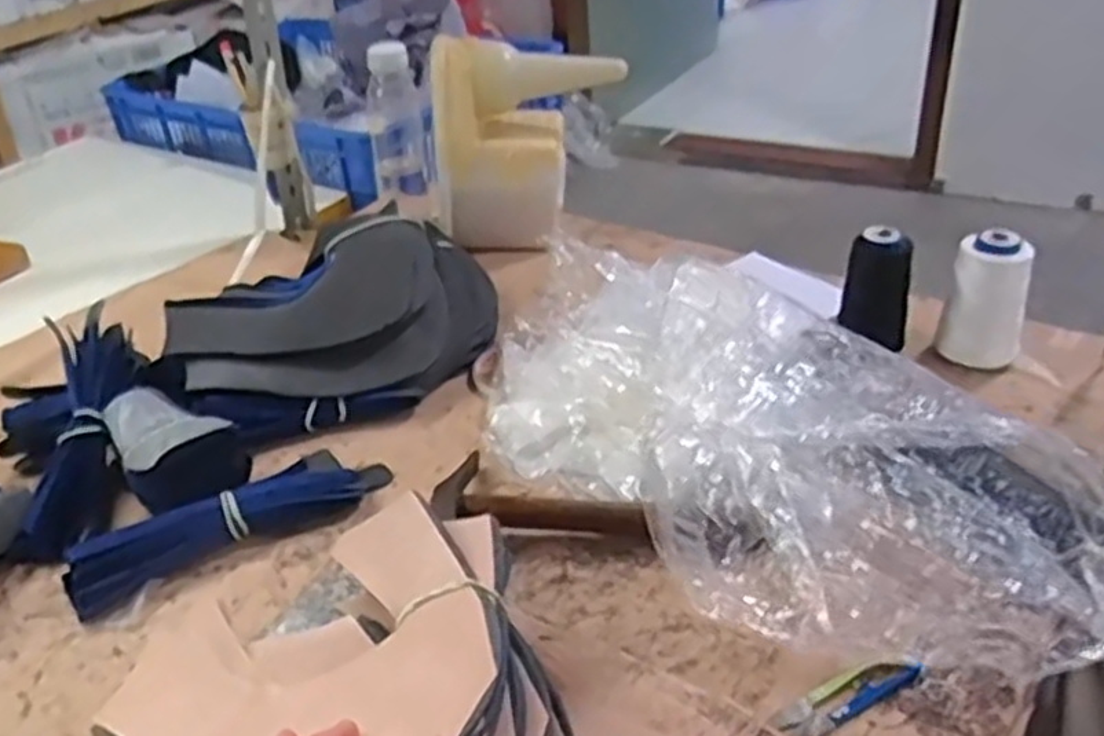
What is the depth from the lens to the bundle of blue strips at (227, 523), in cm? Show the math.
Opposite edges: (68, 599), (382, 465)
Real span across the line of sight ≈ 23.5 cm
Span in pixels = √((382 − 68)² + (599 − 465)²) = 341 px
Focal length ≈ 950 px
Depth = focal length × real span / span in pixels = 950 × 23.5 / 341 = 65.5 cm
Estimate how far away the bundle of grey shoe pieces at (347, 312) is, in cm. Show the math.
Opposite edges: (165, 324), (497, 297)
Real span across the line of sight ≈ 28.0 cm
Span in pixels = √((497 − 165)² + (324 − 297)²) = 333 px
Depth = focal length × real span / span in pixels = 950 × 28.0 / 333 = 79.9 cm
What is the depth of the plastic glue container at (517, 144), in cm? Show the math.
Opposite edges: (501, 42), (501, 249)
Real span across the line of sight ≈ 20.7 cm
Span in pixels = 249 − 42 = 207 px
Depth = focal length × real span / span in pixels = 950 × 20.7 / 207 = 95.0 cm
